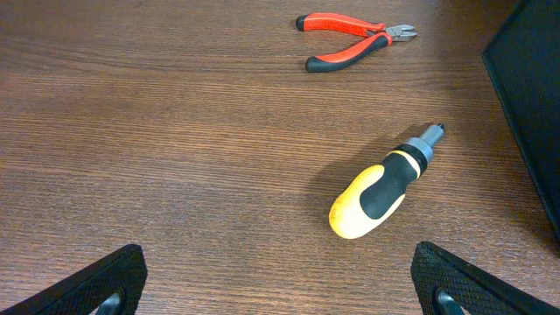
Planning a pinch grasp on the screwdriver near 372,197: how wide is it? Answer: 0.9 inches wide.
